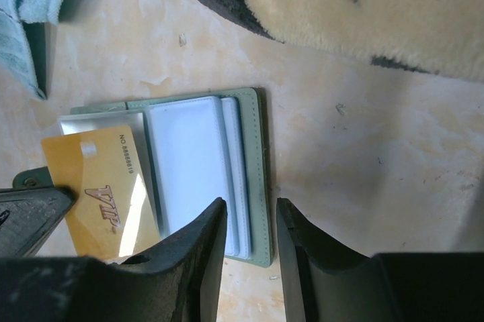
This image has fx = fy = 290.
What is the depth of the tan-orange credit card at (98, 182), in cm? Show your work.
True size: about 8.3 cm
Edges: (85, 132), (118, 257)
Size in the image = sqrt((118 - 85)^2 + (257 - 132)^2) = 129 px
Distance from the camera = focal length * true size / size in the image = 290 * 8.3 / 129 = 18.7 cm
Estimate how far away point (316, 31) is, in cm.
7.2
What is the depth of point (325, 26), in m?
0.067
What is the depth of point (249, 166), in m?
0.163
